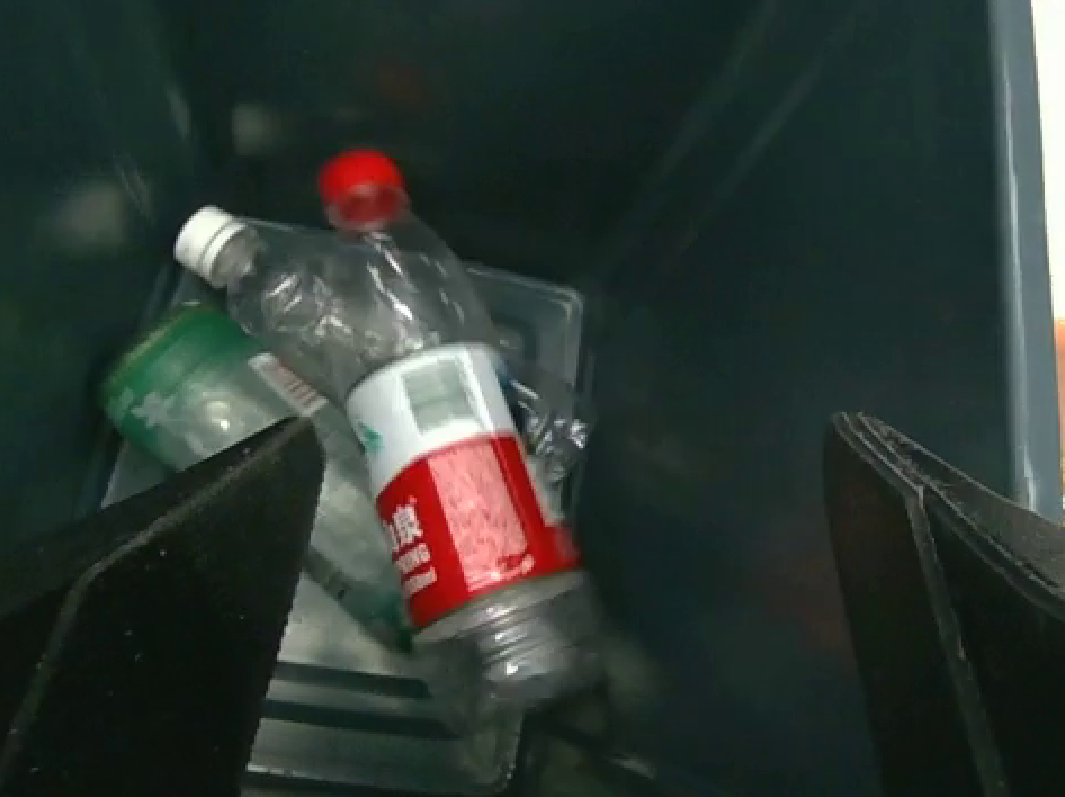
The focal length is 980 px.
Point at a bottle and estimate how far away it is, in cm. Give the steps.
Pixel: (399, 336)
Opposite edges: (320, 262), (581, 688)
Span in pixels = √((581 − 320)² + (688 − 262)²) = 500 px
True span ≈ 20.1 cm
Depth = focal length × true span ÷ span in pixels = 980 × 20.1 ÷ 500 = 39.4 cm
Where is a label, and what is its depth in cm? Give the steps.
Pixel: (471, 532)
Opposite edges: (403, 359), (495, 589)
Span in pixels = √((495 − 403)² + (589 − 359)²) = 248 px
True span ≈ 9.2 cm
Depth = focal length × true span ÷ span in pixels = 980 × 9.2 ÷ 248 = 36.4 cm
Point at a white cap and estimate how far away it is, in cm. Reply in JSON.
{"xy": [212, 228], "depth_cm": 44.6}
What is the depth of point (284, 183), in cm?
47.2
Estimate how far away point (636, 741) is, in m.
0.330
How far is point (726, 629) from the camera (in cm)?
28.4
